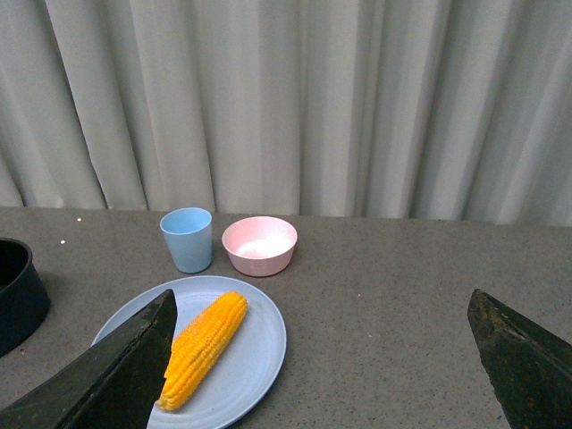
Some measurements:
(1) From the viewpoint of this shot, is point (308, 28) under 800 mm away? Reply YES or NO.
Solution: YES.
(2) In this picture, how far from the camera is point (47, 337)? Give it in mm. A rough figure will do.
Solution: 458
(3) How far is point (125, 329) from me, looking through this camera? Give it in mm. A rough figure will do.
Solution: 80
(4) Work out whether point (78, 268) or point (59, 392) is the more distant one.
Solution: point (78, 268)
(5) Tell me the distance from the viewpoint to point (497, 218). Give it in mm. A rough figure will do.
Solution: 695
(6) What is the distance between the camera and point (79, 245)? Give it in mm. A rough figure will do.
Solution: 634
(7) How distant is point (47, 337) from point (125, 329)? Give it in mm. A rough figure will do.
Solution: 484
